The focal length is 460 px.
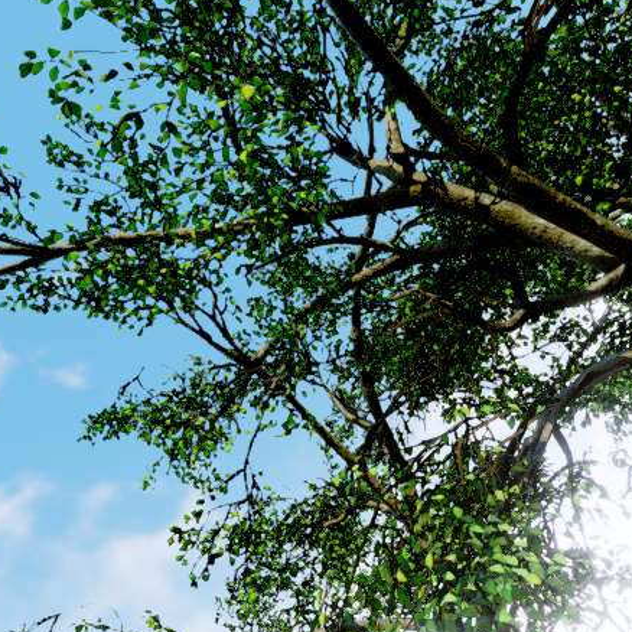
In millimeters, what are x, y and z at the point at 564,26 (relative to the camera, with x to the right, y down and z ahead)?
(3457, -3981, 6878)

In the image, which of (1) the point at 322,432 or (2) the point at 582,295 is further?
(1) the point at 322,432

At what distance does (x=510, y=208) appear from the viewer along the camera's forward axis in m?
7.32

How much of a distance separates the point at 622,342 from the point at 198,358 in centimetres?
1043

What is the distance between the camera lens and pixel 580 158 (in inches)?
340

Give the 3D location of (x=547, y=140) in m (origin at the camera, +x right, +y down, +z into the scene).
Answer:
(4.48, -3.34, 9.39)

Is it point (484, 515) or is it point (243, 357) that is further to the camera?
point (243, 357)

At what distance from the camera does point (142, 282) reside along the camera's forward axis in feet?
21.5

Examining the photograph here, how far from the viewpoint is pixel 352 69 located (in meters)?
10.4

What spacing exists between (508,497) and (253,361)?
7.21 metres

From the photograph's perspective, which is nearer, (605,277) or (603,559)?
(605,277)

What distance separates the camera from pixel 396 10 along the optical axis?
35.0 feet

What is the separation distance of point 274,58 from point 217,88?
2650 millimetres

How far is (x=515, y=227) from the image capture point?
725 cm

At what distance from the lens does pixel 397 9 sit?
10066 mm

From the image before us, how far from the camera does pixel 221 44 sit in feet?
25.2

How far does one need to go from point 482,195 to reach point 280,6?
6.06m

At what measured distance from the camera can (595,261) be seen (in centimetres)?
649

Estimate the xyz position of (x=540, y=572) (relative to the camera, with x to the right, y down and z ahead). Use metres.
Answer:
(1.96, 2.26, 3.92)

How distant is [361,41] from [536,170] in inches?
264

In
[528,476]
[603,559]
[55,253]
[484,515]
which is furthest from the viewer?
[55,253]

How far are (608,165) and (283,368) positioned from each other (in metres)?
6.95

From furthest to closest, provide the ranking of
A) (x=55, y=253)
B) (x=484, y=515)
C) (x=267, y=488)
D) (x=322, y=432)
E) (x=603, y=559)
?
(x=322, y=432) > (x=267, y=488) > (x=55, y=253) > (x=603, y=559) > (x=484, y=515)
